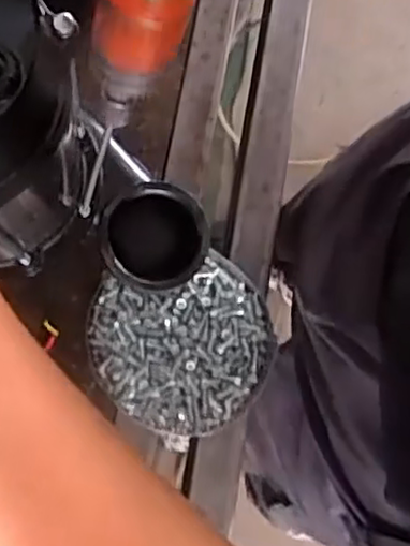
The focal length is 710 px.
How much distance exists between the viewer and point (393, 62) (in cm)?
150.7

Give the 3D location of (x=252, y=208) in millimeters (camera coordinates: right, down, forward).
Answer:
(39, -55, 609)

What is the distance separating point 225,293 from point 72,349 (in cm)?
13.3

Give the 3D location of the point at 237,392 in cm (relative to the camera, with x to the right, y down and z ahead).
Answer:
(2.2, 8.5, 56.2)

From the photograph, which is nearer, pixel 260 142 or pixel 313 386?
pixel 313 386

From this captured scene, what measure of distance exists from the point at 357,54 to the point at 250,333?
43.31 inches

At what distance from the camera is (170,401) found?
1.810 ft

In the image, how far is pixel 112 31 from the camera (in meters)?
0.283

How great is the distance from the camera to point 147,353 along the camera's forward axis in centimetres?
55.5

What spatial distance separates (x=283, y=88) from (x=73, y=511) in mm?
486

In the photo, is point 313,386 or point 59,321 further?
point 59,321

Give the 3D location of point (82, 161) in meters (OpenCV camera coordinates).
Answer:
(-0.086, -0.077, 0.486)

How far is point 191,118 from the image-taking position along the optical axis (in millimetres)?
601

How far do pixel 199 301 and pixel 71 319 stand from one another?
0.106m

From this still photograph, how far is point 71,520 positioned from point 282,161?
0.463 m

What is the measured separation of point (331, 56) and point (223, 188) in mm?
365

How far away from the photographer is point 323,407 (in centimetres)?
50.2

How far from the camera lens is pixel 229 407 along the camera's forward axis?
0.560 m

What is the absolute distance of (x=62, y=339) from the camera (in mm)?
583

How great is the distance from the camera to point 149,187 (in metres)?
0.490
